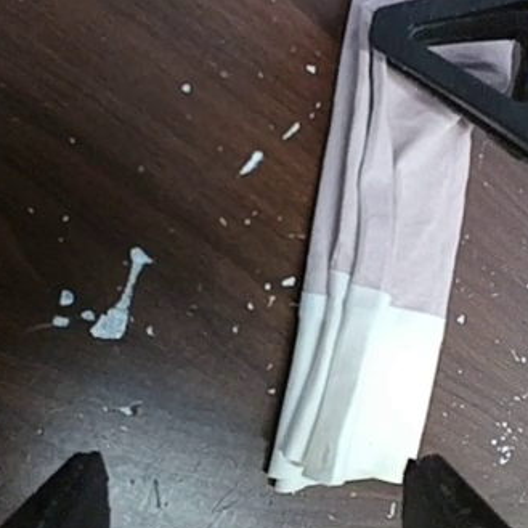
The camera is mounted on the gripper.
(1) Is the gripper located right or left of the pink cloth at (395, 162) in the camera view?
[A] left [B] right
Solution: A
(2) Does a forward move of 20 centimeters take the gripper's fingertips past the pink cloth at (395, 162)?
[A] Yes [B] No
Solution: A
